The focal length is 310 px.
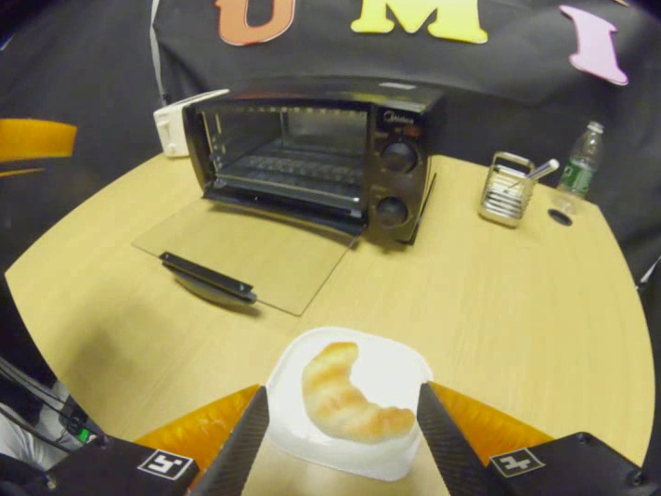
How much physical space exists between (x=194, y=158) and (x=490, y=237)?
0.480 meters

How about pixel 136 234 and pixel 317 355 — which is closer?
pixel 317 355

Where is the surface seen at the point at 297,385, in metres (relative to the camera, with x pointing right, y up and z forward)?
(-0.031, -0.139, 0.242)

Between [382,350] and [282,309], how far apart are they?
0.119 metres

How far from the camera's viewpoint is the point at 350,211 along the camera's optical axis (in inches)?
15.83

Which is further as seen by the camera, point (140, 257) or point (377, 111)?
point (140, 257)

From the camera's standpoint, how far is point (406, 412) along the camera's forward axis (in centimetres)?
20.4

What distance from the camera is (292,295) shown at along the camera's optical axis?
1.087 feet

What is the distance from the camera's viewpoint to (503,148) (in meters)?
0.638

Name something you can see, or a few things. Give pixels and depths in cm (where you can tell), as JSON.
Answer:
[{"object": "wire holder", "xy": [508, 188]}, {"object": "dark handle", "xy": [207, 277], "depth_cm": 30.1}, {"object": "croissant", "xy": [347, 398], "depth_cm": 21.9}, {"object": "plastic bottle", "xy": [579, 163], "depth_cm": 40.0}, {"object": "white plate", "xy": [384, 367], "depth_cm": 25.1}]

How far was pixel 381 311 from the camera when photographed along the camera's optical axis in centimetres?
31.0

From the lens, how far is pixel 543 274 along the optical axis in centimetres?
33.5

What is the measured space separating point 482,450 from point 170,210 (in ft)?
1.823

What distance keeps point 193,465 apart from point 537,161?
34.32 inches

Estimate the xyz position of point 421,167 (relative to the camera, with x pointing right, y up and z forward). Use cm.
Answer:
(9.8, 10.1, 30.3)

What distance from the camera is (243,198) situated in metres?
0.445

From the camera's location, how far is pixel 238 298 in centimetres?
29.8

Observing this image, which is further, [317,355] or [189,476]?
[317,355]
